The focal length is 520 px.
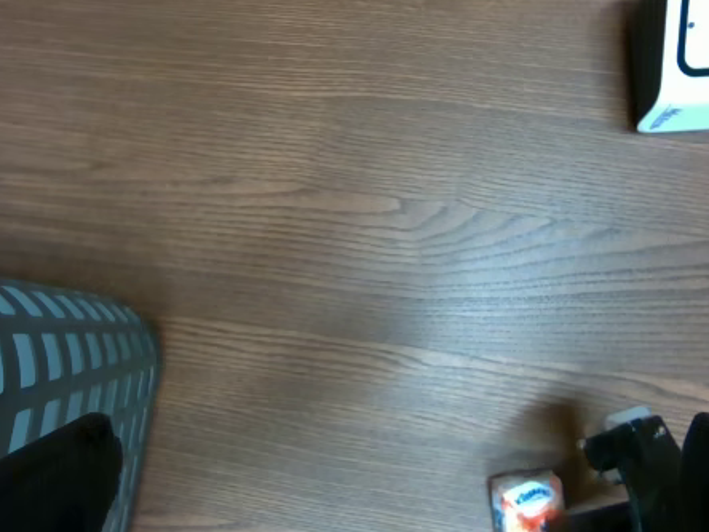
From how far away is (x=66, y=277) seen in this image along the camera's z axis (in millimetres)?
457

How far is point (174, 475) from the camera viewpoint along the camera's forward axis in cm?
44.1

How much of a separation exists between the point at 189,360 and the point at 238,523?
14.2 centimetres

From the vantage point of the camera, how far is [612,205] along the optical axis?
0.433 metres

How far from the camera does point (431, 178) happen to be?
0.444 m

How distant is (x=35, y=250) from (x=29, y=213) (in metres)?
0.033

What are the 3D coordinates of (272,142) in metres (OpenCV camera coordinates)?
(-0.071, -0.107, 0.454)

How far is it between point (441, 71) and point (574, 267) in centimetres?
20.4

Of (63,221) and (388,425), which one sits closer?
(388,425)

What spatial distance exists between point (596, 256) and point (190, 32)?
0.406m

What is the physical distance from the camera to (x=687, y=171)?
0.431 meters

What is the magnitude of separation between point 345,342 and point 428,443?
0.108 metres

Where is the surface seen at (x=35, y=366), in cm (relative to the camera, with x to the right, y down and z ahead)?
(-15.1, 4.8, 25.0)

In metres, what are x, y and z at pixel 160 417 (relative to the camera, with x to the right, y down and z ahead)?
(-0.164, 0.128, 0.445)

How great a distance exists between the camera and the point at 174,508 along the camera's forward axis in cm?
43.9

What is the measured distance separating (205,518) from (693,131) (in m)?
0.529

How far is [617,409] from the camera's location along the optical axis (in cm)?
42.2

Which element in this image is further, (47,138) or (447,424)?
(47,138)

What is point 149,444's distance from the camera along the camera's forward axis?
1.461 ft

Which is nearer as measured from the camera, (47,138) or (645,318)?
(645,318)

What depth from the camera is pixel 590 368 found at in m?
0.425
